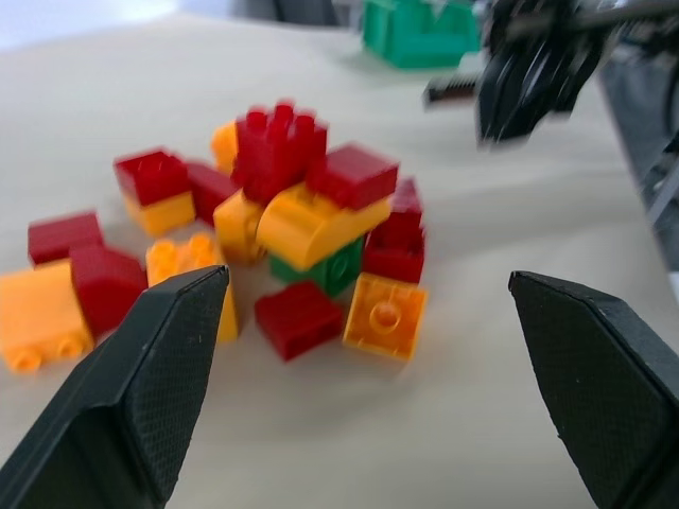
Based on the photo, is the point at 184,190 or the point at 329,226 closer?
the point at 329,226

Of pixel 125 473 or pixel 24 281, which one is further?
pixel 24 281

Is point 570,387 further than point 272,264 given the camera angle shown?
No

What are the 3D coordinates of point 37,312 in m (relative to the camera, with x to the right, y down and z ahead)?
(-0.127, 0.024, 0.175)

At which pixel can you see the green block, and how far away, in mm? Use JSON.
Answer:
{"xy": [325, 265], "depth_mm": 200}

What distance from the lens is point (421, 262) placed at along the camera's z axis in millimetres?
215

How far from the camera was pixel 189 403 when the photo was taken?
3.03 inches

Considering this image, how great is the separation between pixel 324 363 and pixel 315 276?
43 millimetres

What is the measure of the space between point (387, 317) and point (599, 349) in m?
0.119

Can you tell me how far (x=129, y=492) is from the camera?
2.45 inches

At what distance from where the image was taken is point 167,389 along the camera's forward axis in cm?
6.8

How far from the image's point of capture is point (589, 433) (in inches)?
2.84

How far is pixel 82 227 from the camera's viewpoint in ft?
0.719

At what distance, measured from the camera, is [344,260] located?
20.7cm

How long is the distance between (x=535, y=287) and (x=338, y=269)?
0.124 metres

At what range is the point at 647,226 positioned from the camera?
0.289 m

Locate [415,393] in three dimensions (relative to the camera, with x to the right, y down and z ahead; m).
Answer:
(0.032, 0.059, 0.179)

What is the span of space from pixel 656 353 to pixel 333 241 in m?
0.137
